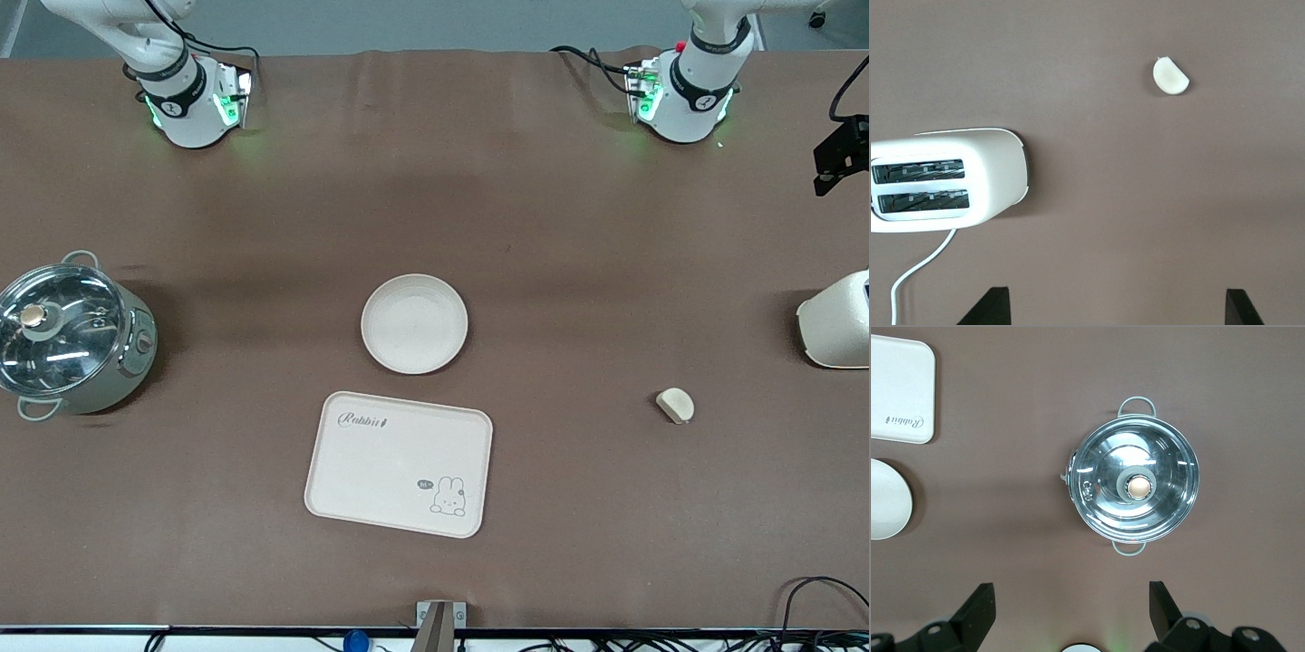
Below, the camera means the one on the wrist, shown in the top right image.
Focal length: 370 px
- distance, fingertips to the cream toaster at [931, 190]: 44 centimeters.
